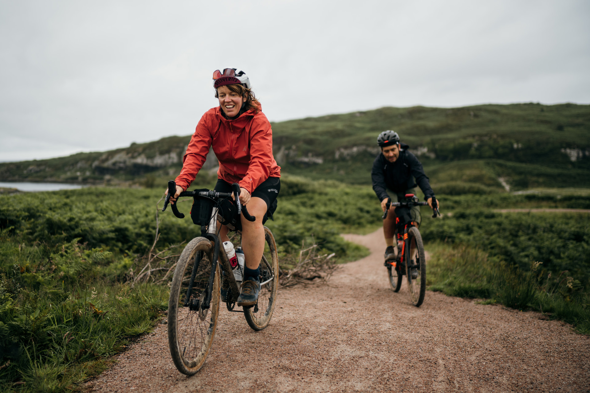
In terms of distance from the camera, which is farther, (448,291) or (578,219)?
(578,219)

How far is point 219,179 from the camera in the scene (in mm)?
3367

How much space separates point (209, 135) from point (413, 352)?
2844 mm

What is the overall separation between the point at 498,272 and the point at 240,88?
18.3ft

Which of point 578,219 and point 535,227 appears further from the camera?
point 578,219

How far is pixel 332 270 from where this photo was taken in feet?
21.3

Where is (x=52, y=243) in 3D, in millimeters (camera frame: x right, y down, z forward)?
(-4224, 822, 5527)

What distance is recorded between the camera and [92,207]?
823cm

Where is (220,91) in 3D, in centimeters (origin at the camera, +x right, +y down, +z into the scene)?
(-69, -97, 293)

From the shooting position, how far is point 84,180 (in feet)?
211

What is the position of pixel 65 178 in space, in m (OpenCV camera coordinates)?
(-47.82, -3.82, 66.19)

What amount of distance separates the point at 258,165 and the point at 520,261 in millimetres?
7783

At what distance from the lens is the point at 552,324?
3.92 meters

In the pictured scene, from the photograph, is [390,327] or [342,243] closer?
[390,327]

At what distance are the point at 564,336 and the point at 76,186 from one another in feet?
94.3

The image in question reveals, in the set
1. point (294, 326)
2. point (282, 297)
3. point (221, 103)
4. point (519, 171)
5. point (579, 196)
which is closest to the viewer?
point (221, 103)

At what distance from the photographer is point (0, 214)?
20.2 feet

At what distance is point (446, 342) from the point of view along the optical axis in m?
3.26

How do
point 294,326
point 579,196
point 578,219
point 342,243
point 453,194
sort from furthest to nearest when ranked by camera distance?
1. point 453,194
2. point 579,196
3. point 578,219
4. point 342,243
5. point 294,326

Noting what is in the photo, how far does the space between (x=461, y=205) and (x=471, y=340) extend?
21.6m

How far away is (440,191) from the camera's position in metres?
31.3

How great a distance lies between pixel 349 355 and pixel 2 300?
3316 millimetres

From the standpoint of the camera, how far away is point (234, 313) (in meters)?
3.96
